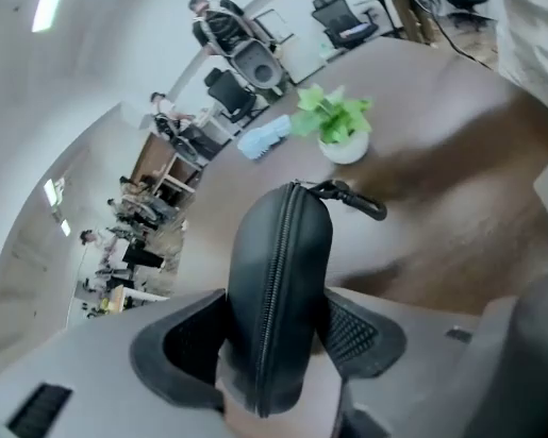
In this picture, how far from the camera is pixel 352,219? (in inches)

6.7 inches

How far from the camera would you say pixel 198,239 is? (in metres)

0.399 metres

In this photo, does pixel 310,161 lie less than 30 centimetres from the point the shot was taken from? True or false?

True

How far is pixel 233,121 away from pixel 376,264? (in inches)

103.7 inches

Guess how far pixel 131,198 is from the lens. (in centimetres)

270.9 centimetres

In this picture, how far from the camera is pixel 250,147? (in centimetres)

34.2 centimetres

